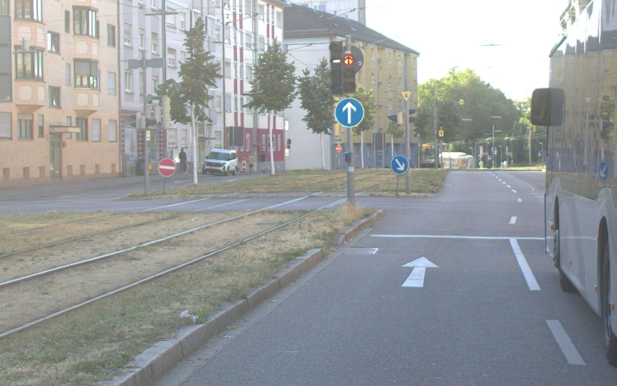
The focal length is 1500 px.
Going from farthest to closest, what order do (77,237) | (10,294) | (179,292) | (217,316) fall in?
1. (77,237)
2. (10,294)
3. (179,292)
4. (217,316)

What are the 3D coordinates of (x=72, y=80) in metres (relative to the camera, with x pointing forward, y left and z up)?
(77.08, 12.13, 5.73)

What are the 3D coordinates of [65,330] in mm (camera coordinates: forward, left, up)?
(11999, 1941, -1094)

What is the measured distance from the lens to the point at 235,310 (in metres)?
12.9

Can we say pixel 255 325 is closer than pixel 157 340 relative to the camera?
No

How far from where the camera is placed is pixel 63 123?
7543cm

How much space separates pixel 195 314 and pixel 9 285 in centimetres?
547

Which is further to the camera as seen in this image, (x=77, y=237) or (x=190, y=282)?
(x=77, y=237)

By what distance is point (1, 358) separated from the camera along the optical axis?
1060cm

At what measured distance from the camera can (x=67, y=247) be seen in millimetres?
23573

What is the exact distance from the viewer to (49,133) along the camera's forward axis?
73.3 m

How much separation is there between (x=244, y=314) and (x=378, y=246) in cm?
1145

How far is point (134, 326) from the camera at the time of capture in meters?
11.8

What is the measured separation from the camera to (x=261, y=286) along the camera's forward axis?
15176 millimetres

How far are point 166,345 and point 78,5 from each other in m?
69.4

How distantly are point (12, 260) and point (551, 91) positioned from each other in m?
7.78

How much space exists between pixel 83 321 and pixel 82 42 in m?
67.5

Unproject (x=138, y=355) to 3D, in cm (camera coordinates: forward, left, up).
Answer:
(995, 113, -106)

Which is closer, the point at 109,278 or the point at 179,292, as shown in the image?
the point at 179,292

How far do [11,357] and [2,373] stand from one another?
3.07 ft

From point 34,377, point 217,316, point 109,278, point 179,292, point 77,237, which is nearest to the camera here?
point 34,377

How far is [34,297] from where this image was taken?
15340mm

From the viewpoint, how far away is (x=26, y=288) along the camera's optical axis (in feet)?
53.7
